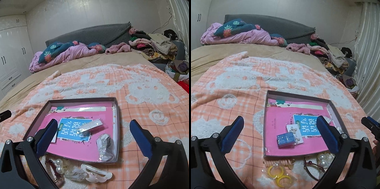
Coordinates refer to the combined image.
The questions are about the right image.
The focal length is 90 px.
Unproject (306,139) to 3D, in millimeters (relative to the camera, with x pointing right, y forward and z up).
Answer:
(68, 247, -138)

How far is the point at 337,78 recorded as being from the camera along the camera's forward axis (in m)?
1.501

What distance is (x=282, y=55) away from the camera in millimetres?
924

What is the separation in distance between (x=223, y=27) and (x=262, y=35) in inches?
25.64

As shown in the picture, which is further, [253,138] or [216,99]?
[216,99]

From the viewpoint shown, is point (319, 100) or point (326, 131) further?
point (319, 100)

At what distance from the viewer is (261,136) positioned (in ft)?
0.725

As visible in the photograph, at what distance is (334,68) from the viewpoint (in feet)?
5.172

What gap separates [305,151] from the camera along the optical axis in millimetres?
216

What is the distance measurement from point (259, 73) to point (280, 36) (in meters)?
1.192

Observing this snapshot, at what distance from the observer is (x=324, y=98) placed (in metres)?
0.465

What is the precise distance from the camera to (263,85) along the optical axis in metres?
0.393

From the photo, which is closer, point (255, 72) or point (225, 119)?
point (225, 119)

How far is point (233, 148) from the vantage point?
163mm

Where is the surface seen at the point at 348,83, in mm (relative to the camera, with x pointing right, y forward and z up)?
(1153, 1334, 188)

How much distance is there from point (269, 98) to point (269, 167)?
241 mm

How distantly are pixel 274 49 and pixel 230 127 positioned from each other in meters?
1.218
